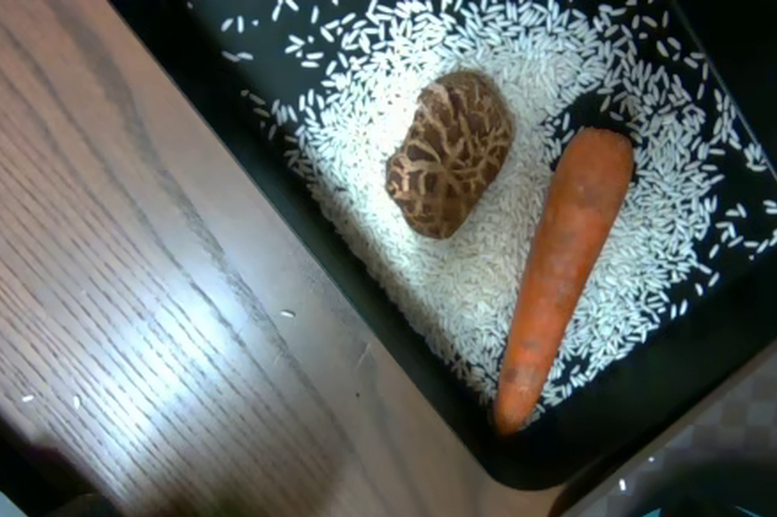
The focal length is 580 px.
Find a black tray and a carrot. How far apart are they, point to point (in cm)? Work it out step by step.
Black tray: pixel (618, 413), depth ≈ 25.9 cm
Carrot: pixel (593, 169), depth ≈ 22.1 cm
Difference across the image ≈ 10.3 cm
Depth difference = 25.9 − 22.1 = 3.8 cm
Straight-line distance = √(difference across the image² + depth difference²) = √(10.3² + 3.8²) = 11.0 cm
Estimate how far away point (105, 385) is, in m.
0.268
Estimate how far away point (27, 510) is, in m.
0.257
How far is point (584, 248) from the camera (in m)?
0.231
